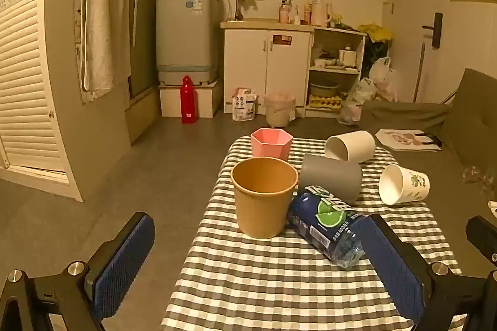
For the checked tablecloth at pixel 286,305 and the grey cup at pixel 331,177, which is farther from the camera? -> grey cup
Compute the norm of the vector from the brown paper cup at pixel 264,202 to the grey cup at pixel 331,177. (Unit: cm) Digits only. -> 14.1
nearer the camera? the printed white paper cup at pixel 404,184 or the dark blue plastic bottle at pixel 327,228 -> dark blue plastic bottle
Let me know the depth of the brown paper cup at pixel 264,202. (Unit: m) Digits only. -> 0.296
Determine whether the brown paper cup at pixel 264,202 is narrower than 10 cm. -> yes
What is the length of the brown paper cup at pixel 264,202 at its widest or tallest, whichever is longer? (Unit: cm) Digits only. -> 11.6
